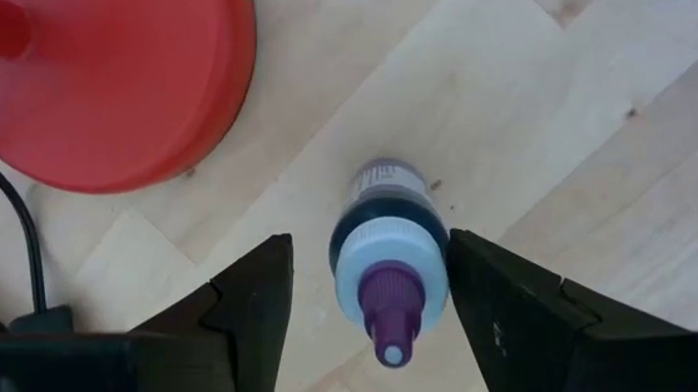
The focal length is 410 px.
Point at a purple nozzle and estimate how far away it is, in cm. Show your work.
Position in the image: (391, 287)
Endpoints: (391, 261), (391, 367)
Span in pixels = 367 - 261 = 106 px
True span ≈ 2.4 cm
Depth = focal length * true span / span in pixels = 410 * 2.4 / 106 = 9.3 cm
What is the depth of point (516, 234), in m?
0.181
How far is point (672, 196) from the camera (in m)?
0.169
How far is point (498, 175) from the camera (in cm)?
17.8
